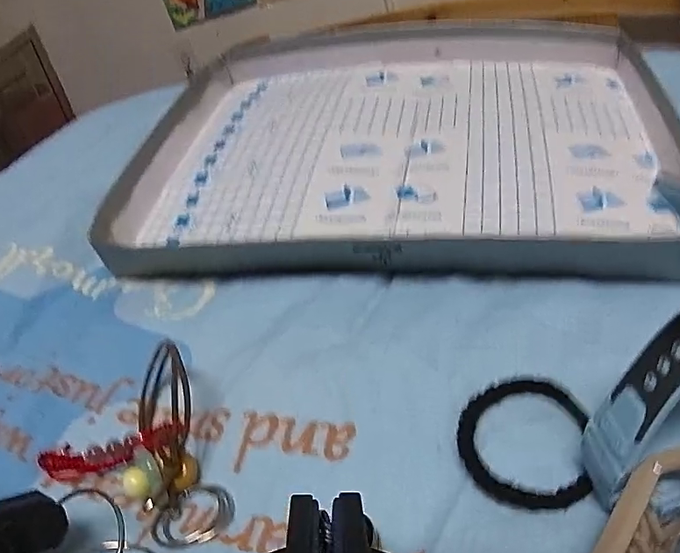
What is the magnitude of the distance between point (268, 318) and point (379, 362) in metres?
0.069

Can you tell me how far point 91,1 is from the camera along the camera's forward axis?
4.213 ft

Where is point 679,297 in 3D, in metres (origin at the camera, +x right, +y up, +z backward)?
(0.157, -0.003, -0.214)

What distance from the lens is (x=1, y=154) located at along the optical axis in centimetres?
173.2

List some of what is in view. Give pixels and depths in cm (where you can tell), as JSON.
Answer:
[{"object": "shallow grey box lid", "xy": [127, 229], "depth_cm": 35.0}, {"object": "red cord bracelet", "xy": [101, 457]}, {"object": "black hair tie", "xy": [521, 441]}]

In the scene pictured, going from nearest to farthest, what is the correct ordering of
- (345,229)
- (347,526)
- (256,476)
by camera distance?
(347,526) < (256,476) < (345,229)

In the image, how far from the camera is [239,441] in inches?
7.95

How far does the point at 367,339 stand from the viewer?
0.766ft

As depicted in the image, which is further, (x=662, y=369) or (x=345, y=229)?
(x=345, y=229)

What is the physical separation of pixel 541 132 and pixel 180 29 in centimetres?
123.6

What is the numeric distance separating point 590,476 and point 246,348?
16.1 centimetres

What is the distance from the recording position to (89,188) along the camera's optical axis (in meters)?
0.405

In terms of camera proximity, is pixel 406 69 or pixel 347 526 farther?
pixel 406 69

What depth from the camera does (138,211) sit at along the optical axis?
1.190 ft

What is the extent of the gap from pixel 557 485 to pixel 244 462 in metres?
0.115

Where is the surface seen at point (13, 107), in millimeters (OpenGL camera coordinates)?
(-1115, 645, -1584)

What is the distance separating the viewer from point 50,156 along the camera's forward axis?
0.506 meters

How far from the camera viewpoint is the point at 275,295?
0.910 ft
